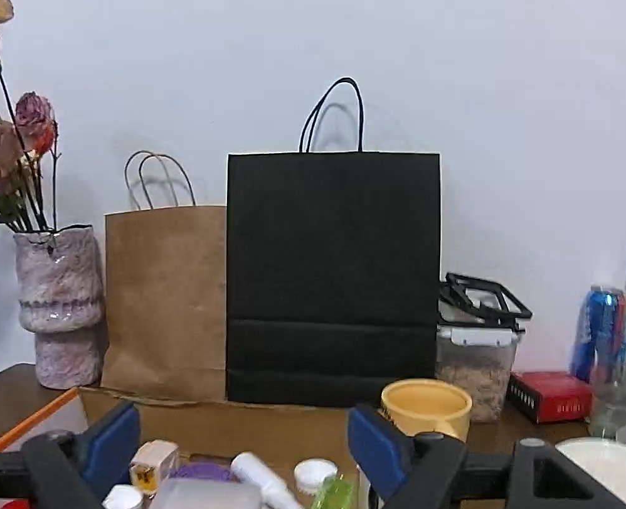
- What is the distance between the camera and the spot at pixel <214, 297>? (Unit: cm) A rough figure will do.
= 60
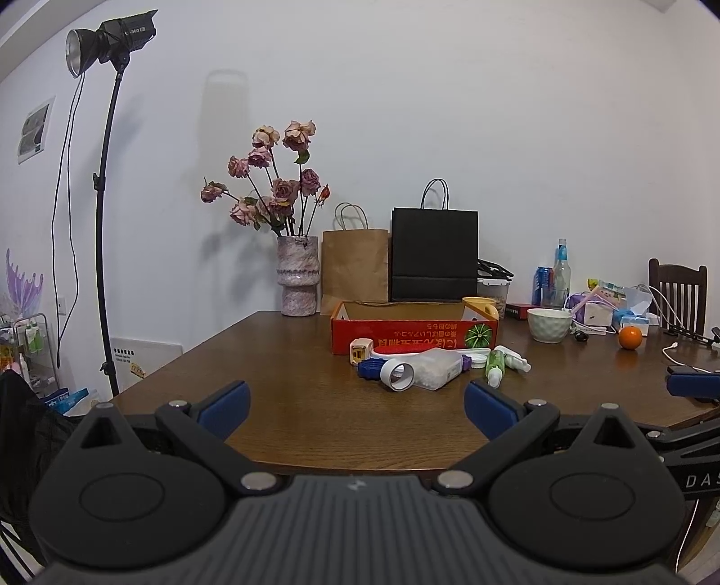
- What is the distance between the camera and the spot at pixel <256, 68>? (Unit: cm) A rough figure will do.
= 100
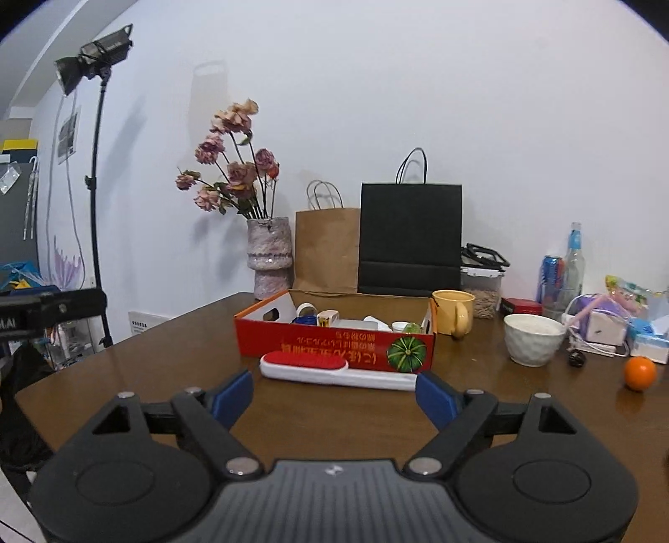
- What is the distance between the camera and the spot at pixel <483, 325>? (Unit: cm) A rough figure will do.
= 68
